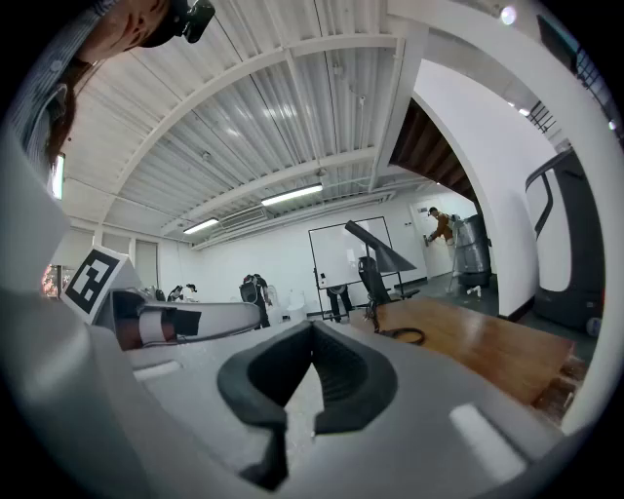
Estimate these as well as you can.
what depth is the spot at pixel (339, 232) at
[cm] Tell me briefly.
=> From the lens, the spot at pixel (339, 232) is about 220.5cm away.
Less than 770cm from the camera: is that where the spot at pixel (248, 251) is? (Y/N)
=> Y
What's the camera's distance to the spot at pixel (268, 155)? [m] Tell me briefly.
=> The range from the camera to the spot at pixel (268, 155) is 2.048m.
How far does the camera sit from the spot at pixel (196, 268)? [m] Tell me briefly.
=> The spot at pixel (196, 268) appears at a camera distance of 4.224m.
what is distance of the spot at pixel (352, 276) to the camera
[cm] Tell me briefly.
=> The camera sees the spot at pixel (352, 276) at a depth of 206.6cm.
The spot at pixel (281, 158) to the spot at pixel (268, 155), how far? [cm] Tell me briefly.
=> distance from the spot at pixel (281, 158) to the spot at pixel (268, 155) is roughly 21.6cm
